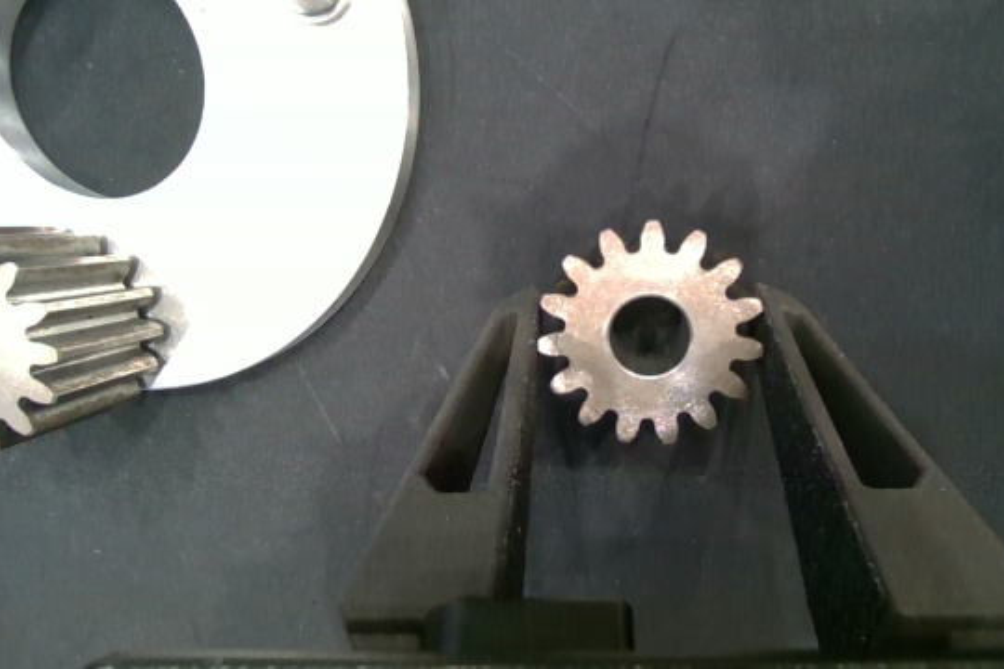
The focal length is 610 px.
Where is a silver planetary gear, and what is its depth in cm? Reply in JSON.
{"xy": [69, 327], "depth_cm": 11.6}
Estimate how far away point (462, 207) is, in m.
0.134
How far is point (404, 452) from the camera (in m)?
0.147
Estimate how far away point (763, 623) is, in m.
0.148
